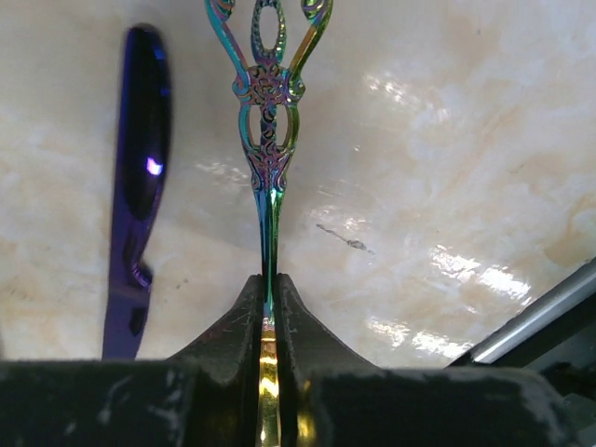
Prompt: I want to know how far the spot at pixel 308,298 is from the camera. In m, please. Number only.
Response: 0.179

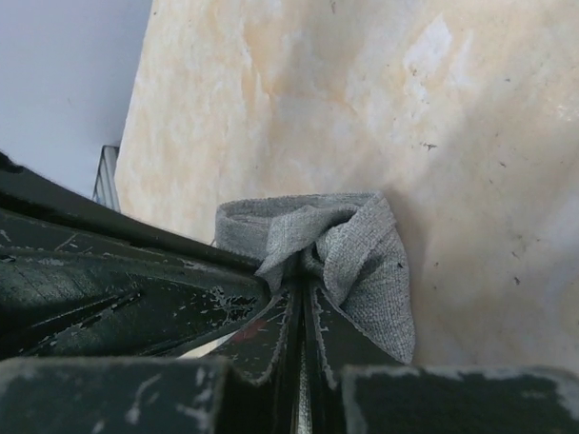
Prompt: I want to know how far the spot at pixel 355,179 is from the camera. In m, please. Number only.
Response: 0.143

